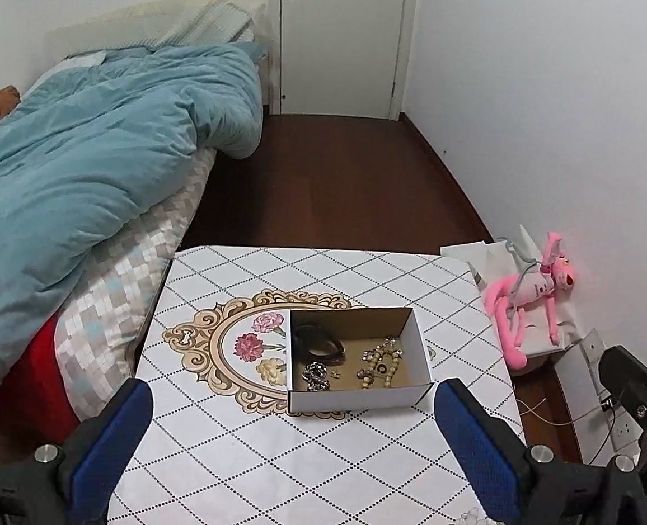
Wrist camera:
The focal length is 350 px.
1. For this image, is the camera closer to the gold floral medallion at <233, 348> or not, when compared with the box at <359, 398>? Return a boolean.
False
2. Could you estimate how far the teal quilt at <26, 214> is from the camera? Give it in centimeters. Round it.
Approximately 38 cm.
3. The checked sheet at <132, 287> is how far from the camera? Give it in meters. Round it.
Approximately 0.51 m.
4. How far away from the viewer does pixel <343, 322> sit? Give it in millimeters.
Approximately 473 mm.
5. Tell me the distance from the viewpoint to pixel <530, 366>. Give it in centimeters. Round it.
Approximately 87 cm.
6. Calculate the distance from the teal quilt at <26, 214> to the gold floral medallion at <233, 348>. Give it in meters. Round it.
Approximately 0.40 m.
